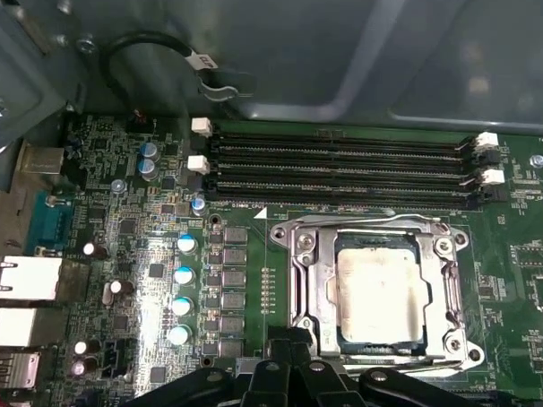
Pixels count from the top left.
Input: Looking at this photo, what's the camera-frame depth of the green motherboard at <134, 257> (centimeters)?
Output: roughly 17.2 centimeters
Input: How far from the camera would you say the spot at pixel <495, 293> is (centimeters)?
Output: roughly 18.0 centimeters
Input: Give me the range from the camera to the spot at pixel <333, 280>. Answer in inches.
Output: roughly 6.7 inches
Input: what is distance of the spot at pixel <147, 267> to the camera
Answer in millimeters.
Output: roughly 171 millimeters
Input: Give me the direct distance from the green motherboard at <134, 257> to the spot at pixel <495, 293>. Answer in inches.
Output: roughly 7.2 inches
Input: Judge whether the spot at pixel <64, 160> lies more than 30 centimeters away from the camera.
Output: no
